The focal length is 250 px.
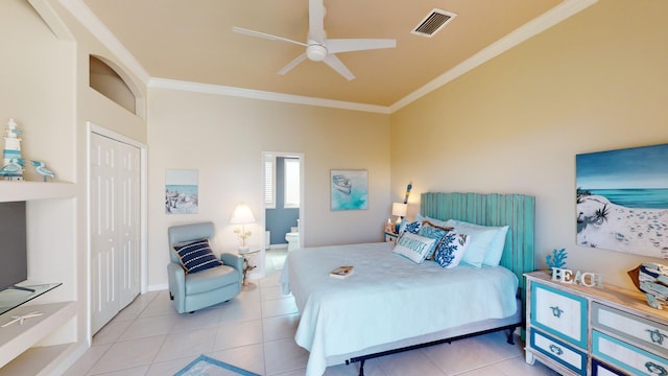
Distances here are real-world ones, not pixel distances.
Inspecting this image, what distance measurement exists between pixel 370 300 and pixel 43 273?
2.70 meters

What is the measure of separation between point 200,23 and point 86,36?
104cm

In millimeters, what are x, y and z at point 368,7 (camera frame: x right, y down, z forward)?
(308, -1585, 2225)

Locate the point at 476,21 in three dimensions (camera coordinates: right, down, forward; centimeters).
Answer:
(136, -158, 240)

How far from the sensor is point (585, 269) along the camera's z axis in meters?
2.08

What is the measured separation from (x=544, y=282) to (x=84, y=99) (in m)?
4.27

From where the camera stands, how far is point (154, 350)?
2.31 metres

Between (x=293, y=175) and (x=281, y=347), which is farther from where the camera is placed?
(x=293, y=175)

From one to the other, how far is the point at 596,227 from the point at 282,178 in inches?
221

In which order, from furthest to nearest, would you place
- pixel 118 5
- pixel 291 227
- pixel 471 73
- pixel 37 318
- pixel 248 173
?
1. pixel 291 227
2. pixel 248 173
3. pixel 471 73
4. pixel 118 5
5. pixel 37 318

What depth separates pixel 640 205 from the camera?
1.77 m

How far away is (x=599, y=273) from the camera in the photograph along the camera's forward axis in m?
2.00

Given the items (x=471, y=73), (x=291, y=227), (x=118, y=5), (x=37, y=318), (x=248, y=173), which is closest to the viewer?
(x=37, y=318)

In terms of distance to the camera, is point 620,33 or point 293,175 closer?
point 620,33

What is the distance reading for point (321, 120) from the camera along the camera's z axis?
4.58m

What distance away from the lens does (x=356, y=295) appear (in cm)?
189

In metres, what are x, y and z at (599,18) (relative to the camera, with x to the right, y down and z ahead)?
(2.10, -1.34, 2.00)

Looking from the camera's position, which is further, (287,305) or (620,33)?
(287,305)

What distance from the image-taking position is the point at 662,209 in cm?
167

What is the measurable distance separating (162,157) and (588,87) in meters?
4.94

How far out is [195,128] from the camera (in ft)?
12.8

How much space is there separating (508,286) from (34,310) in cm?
399

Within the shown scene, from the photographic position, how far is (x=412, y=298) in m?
2.02
